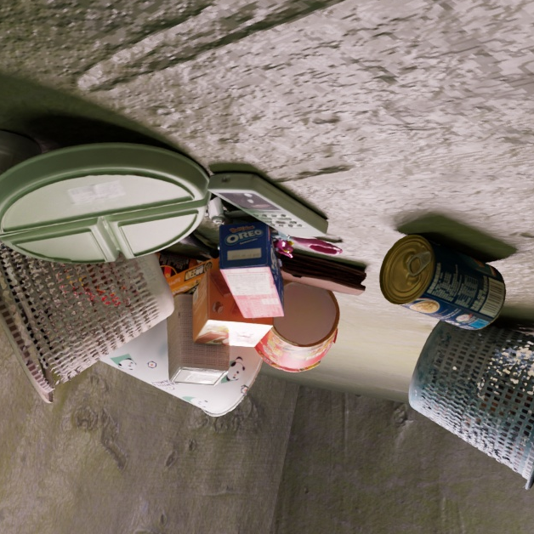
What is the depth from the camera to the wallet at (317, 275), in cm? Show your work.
Edges: (280, 261), (366, 277)
Actual size parallel to the image plane ≈ 11.8 cm
Size in the image = √((366 − 280)² + (277 − 261)²) = 87 px
Focal length ≈ 780 px
Distance from the camera = focal length × actual size ÷ size in the image = 780 × 11.8 ÷ 87 = 105.8 cm
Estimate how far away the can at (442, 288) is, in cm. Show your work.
Edges: (382, 262), (503, 305)
Actual size parallel to the image plane ≈ 13.5 cm
Size in the image = √((503 − 382)² + (305 − 262)²) = 128 px
Distance from the camera = focal length × actual size ÷ size in the image = 780 × 13.5 ÷ 128 = 82.3 cm
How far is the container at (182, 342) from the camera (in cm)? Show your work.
Edges: (191, 294), (191, 383)
Actual size parallel to the image plane ≈ 13.5 cm
Size in the image = 383 − 294 = 89 px
Distance from the camera = focal length × actual size ÷ size in the image = 780 × 13.5 ÷ 89 = 118.3 cm
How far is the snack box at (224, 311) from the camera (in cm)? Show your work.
Edges: (192, 319), (273, 319)
Actual size parallel to the image plane ≈ 11.5 cm
Size in the image = 273 − 192 = 81 px
Distance from the camera = focal length × actual size ÷ size in the image = 780 × 11.5 ÷ 81 = 110.7 cm
